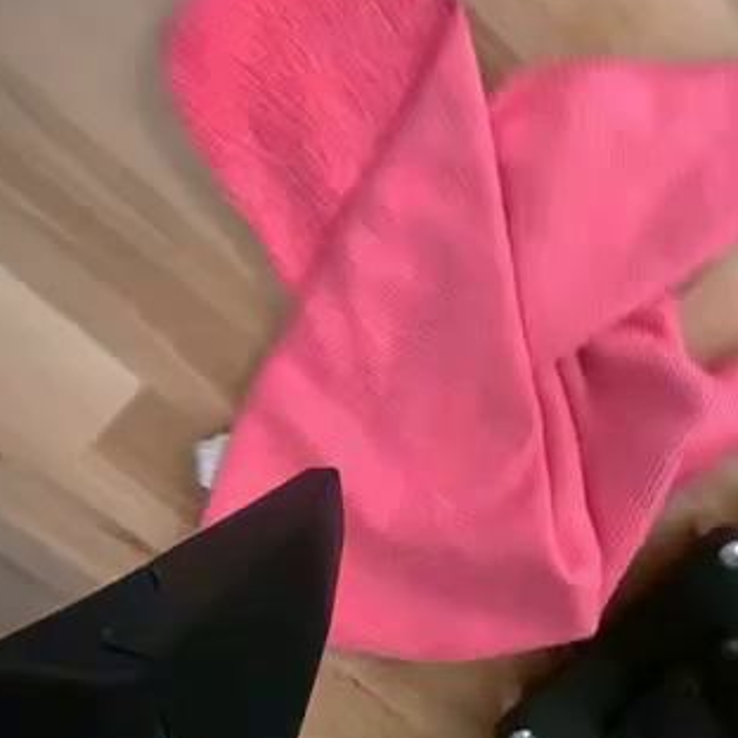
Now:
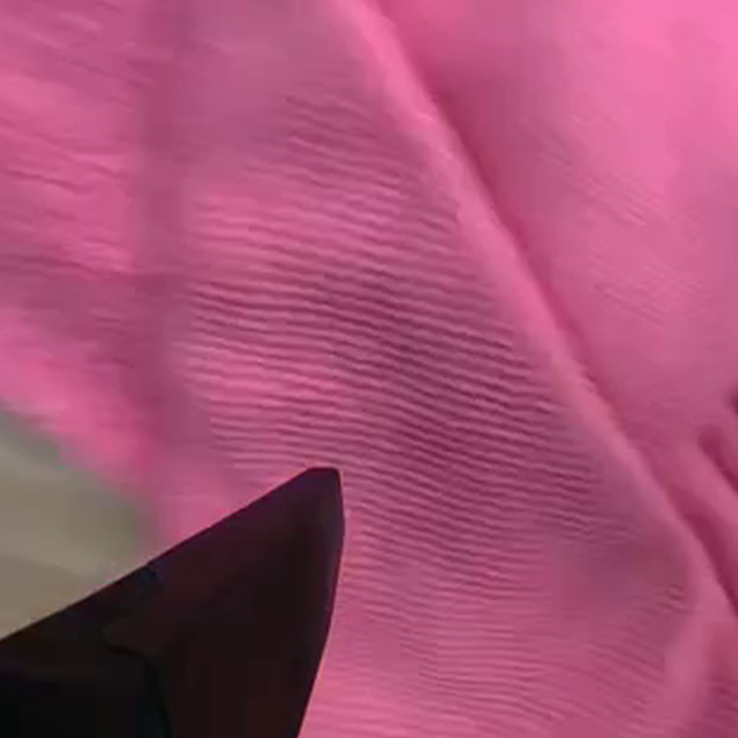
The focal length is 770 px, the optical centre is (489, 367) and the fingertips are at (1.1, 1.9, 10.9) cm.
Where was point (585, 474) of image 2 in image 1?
[502, 360]
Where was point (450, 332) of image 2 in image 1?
[471, 272]
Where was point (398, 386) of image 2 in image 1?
[442, 292]
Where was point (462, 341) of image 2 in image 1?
[474, 278]
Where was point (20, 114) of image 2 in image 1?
[328, 112]
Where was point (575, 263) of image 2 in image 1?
[538, 265]
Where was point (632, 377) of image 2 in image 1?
[539, 325]
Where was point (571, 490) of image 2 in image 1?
[493, 365]
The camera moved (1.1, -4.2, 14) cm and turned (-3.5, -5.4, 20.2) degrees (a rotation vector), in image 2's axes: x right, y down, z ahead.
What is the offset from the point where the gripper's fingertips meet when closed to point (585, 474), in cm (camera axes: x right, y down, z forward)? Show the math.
Match in image 1: (502, 360)
Lens distortion: small
Corrected for the turn = (502, 360) rotated by (3.5, 5.4, -20.2) degrees = (562, 297)
Shift in y = 297 − 474 = -177 px
Pixels from centre = 297 − 367 = -70 px
Depth = (focal length × move down − pixels from centre × move ahead) ÷ shift = (770 × (-4.2) − (-70) × 14) ÷ (-177) = (-3234 − (-980)) ÷ (-177) = -2254 ÷ (-177) = 12.7 cm
Right of the camera = (x − centre x) × depth ÷ focal length = (585 − 489) × 12.7 ÷ 770 = 1.6 cm
Down from the camera = (y − centre y) × depth ÷ focal length = (474 − 367) × 12.7 ÷ 770 = 1.8 cm
Offset = (right, down, depth) − fingertips = (1.6, 1.8, 12.7) − (1.1, 1.9, 10.9) = (0.5, -0.1, 1.8) cm
Between the fingers? no
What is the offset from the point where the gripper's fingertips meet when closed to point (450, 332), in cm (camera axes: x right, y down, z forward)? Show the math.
Match in image 1: (471, 272)
Lens distortion: small
Corrected for the turn = (471, 272) rotated by (3.5, 5.4, -20.2) degrees = (502, 224)
Shift in y = 224 − 332 = -108 px
Pixels from centre = 224 − 367 = -143 px
Depth = (focal length × move down − pixels from centre × move ahead) ÷ shift = (770 × (-4.2) − (-143) × 14) ÷ (-108) = (-3234 − (-2002)) ÷ (-108) = -1232 ÷ (-108) = 11.4 cm
Right of the camera = (x − centre x) × depth ÷ focal length = (450 − 489) × 11.4 ÷ 770 = -0.6 cm
Down from the camera = (y − centre y) × depth ÷ focal length = (332 − 367) × 11.4 ÷ 770 = -0.5 cm
Offset = (right, down, depth) − fingertips = (-0.6, -0.5, 11.4) − (1.1, 1.9, 10.9) = (-1.7, -2.4, 0.5) cm
Between the fingers? no
